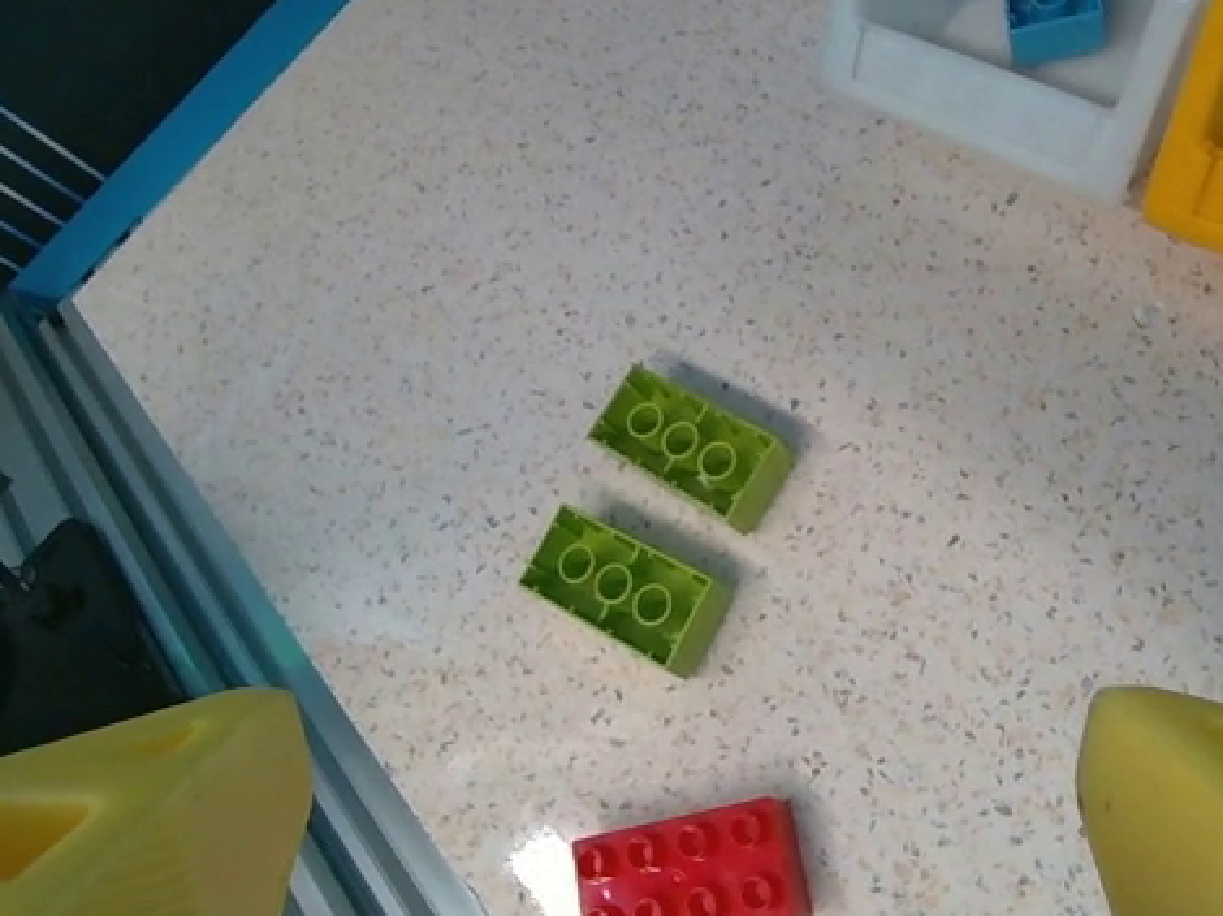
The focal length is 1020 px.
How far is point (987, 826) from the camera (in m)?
0.277
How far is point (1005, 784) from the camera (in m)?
0.280
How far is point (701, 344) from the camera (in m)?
0.382
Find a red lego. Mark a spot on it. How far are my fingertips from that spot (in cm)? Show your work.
Where the fingertips would meet: pixel (690, 740), depth ~ 9.3 cm
Red lego: pixel (693, 873), depth ~ 28.5 cm
Forward = object depth - fingertip depth = 28.5 - 9.3 = 19.2 cm
Right of the fingertips ~ 0.4 cm
Down from the fingertips ~ 10.9 cm
Straight-line distance = sqrt(forward**2 + right**2 + down**2) = sqrt(19.2**2 + 0.4**2 + 10.9**2) = 22.1 cm
